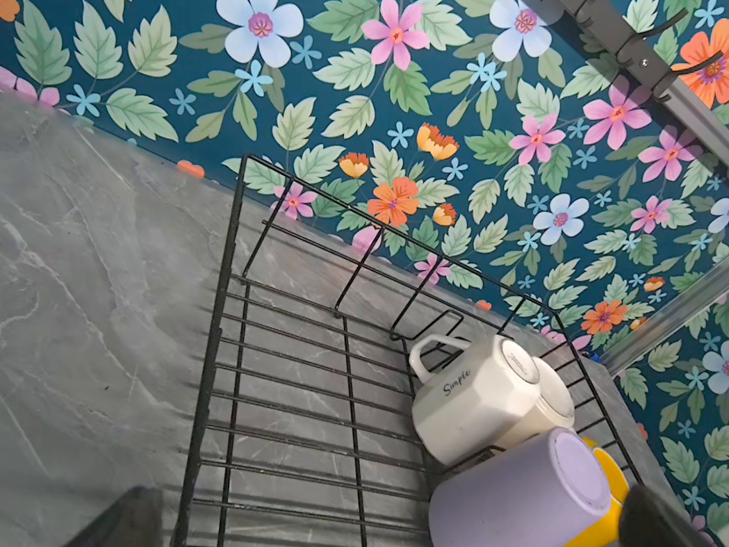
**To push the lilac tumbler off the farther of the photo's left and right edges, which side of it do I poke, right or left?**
Right

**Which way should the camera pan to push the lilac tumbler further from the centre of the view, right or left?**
Left

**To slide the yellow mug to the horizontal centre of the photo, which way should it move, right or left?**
Left

